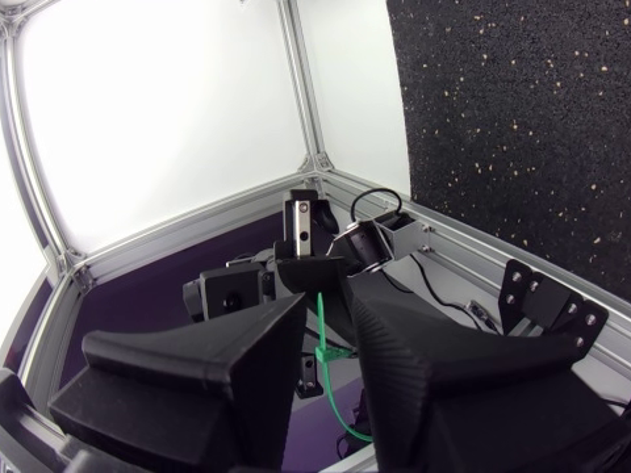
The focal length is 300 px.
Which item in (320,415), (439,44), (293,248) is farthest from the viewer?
(320,415)

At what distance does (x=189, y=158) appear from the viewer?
26.53 inches

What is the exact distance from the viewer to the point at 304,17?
583 millimetres

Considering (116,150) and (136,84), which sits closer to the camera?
(136,84)

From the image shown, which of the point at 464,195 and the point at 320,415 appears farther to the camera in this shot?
the point at 320,415

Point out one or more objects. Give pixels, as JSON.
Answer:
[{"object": "tie", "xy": [326, 352]}]

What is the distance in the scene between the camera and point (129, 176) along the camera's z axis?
618 millimetres

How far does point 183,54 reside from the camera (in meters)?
0.56

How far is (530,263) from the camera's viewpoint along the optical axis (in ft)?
0.99

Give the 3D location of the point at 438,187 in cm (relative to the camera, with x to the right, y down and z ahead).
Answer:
(19.1, -7.6, 43.5)

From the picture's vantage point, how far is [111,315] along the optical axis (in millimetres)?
2139

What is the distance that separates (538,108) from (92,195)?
867 mm

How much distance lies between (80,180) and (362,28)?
2.341 feet

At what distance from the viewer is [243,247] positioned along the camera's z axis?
114.33 inches

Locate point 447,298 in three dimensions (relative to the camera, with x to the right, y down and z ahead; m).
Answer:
(0.254, 0.124, 0.532)

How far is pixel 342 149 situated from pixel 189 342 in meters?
0.69

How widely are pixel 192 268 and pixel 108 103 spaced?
2.33 meters

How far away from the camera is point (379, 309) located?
0.08 meters
